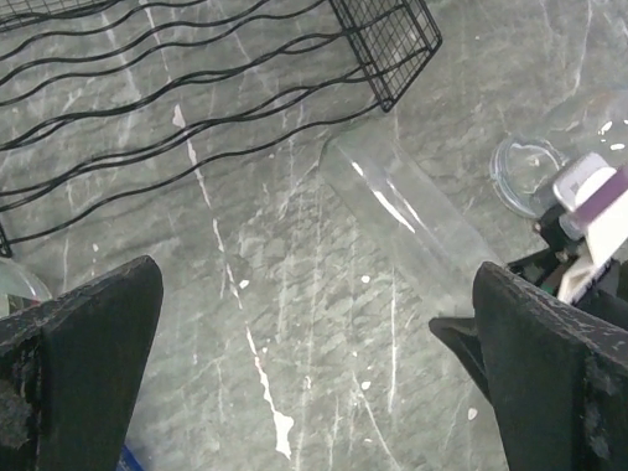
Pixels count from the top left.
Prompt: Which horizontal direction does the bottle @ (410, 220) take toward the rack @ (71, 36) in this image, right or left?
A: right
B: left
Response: B

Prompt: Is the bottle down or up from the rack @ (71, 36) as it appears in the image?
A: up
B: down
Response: B

